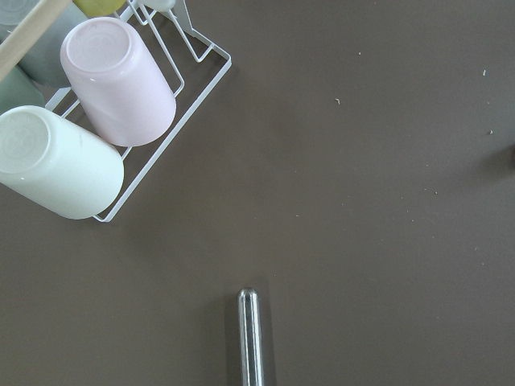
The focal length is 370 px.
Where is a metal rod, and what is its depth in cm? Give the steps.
Location: (247, 297)
Edge pixels: (240, 338), (261, 336)
Size in the image = √((261 - 240)² + (338 - 336)²) = 21 px
True size ≈ 2.1 cm
Depth = focal length × true size / size in the image = 370 × 2.1 / 21 = 37.0 cm
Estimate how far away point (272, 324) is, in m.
0.39
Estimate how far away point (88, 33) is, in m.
0.26
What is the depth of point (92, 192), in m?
0.29
